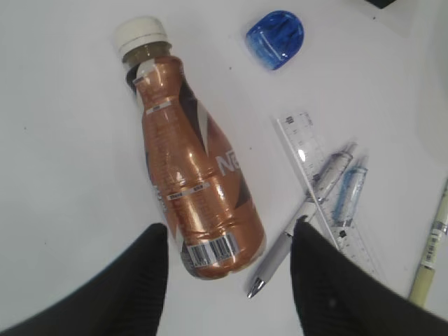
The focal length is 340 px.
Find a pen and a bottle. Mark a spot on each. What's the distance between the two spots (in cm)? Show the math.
Pen: at (338, 162), depth ≈ 27.6 cm
Bottle: at (197, 178), depth ≈ 19.6 cm
Offset in the image plane ≈ 10.7 cm
Depth offset = 27.6 - 19.6 = 8.0 cm
Distance = √(offset in the image plane² + depth offset²) = √(10.7² + 8.0²) = 13.4 cm
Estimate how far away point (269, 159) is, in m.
0.268
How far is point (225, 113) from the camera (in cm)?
26.0
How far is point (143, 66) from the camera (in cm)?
20.4
